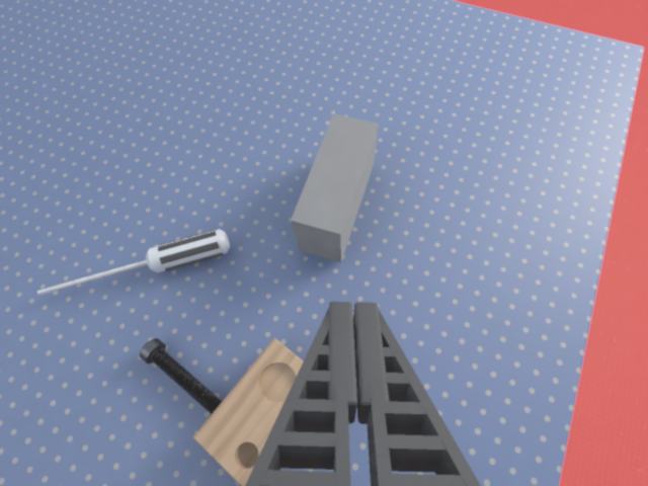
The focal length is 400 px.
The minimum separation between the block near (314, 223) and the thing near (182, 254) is 4.9 centimetres.
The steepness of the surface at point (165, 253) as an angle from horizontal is 8°.
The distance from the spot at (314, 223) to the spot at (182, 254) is 9.8 centimetres.
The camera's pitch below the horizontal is 66°.
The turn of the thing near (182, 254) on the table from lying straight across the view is 16°.
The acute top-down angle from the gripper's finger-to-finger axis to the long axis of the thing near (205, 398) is 35°.
